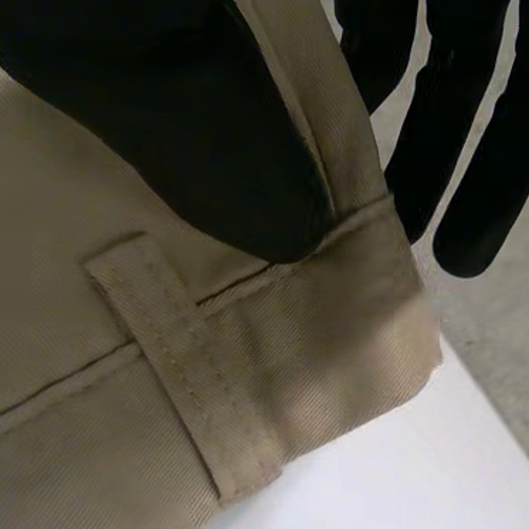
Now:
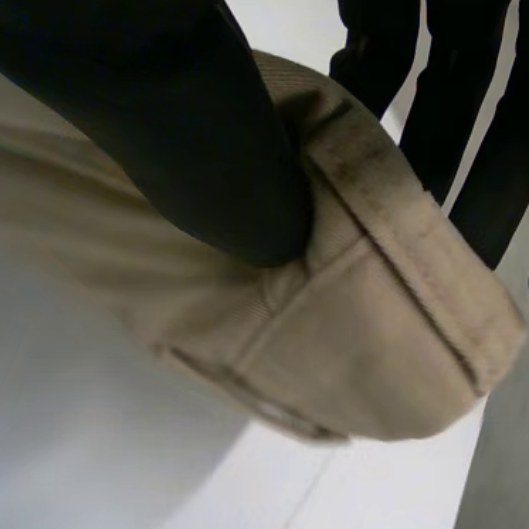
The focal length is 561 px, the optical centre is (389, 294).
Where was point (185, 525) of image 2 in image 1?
out of view
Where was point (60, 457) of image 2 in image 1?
out of view
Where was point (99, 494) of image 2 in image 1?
out of view
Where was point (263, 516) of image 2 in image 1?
out of view
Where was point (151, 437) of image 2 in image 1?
out of view
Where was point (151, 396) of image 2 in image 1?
out of view
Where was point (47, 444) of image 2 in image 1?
out of view
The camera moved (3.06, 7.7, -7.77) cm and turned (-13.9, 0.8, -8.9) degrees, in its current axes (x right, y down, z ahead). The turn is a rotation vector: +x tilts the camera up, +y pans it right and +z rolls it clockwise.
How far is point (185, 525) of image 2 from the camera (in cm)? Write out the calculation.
Same point in image 1: out of view, so can't triangulate
Estimated depth ≈ 22.1 cm
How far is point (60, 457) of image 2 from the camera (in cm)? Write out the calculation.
Same point in image 1: out of view, so can't triangulate
Estimated depth ≈ 18.9 cm
